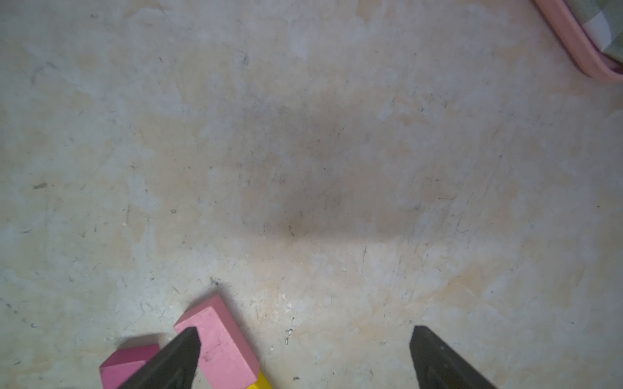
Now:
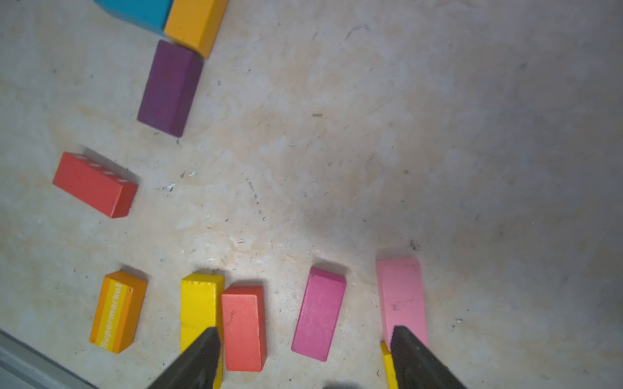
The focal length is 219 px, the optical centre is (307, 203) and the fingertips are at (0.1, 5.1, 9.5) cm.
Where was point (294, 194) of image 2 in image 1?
[56, 284]
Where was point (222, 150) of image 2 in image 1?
out of view
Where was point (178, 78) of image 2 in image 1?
out of view
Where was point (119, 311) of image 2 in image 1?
out of view
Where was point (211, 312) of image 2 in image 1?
out of view
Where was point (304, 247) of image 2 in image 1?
[98, 334]
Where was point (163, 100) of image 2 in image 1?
out of view
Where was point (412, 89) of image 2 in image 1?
[139, 121]
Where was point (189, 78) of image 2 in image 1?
out of view
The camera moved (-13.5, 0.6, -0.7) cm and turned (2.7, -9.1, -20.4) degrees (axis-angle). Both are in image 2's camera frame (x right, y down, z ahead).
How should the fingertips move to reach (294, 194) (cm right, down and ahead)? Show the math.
In image 1: (56, 284)
Lens distortion: small
Corrected for the turn = (56, 284) rotated by (-2.7, 9.1, 20.4) degrees = (111, 208)
Disparity in x = 111 - 294 = -183 px
Pixels from centre = 111 - 307 = -196 px
Depth = (focal length · move right - pixels from centre · move ahead) / disparity = (219 · (-13.5) - (-196) · (-0.7)) / (-183) = (-2956.5 - 137.2) / (-183) = -3093.7 / (-183) = 16.9 cm
Right of the camera = (x - centre x) · depth / focal length = (294 - 307) · 16.9 / 219 = -1.0 cm
Down from the camera = (y - centre y) · depth / focal length = (194 - 203) · 16.9 / 219 = -0.7 cm
From the fingertips = (right, down, depth) - fingertips = (-1.0, -0.7, 16.9) - (0.1, 5.1, 9.5) = (-1.1, -5.8, 7.4) cm
Would closing now pinch that exact spot? no
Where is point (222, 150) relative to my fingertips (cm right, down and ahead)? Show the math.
In image 1: out of view, so can't triangulate
Depth by eye ≈ 17.2 cm
Right of the camera ≈ -6.7 cm
Down from the camera ≈ -3.9 cm
From the fingertips = (right, down, depth) - fingertips = (-6.7, -3.9, 17.2) - (0.1, 5.1, 9.5) = (-6.8, -9.0, 7.7) cm
Would closing now pinch that exact spot? no
